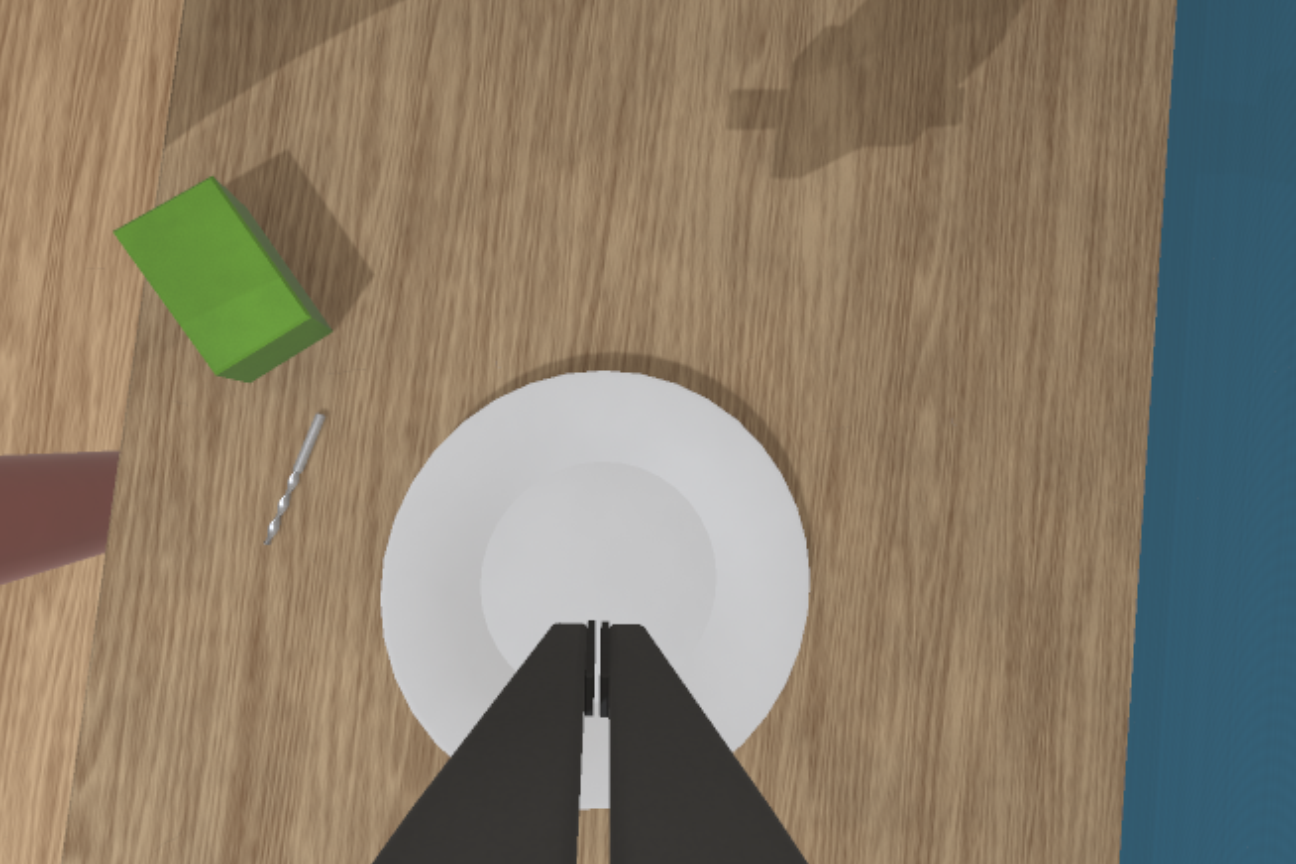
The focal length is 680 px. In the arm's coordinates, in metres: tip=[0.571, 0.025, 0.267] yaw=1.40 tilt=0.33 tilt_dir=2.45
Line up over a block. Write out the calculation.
Block: pixel (222, 282)
Spot straight below the gripper: (520, 497)
Error right in the picture ≈ -0.135 m
Error up in the picture ≈ 0.096 m
Picture right, in the arm's axes = (cos(yaw), sin(yaw)) = (cos(1.40), sin(1.40)) = (0.170, 0.985)
Picture up, in the arm's axes = (-sin(yaw), cos(yaw)) = (-0.985, 0.170)
Move = error right * picture right + error up * picture up = -0.135 * (0.170, 0.985) + 0.096 * (-0.985, 0.170) = (-0.118, -0.117) m
Goal = tip + move = (0.571, 0.025) + (-0.118, -0.117) = (0.453, -0.092) m
Distance to move = sqrt((-0.118)^2 + (-0.117)^2) = 0.166 m
Lined up already (within 0.02 m)? 0.166 >= 0.02, so no
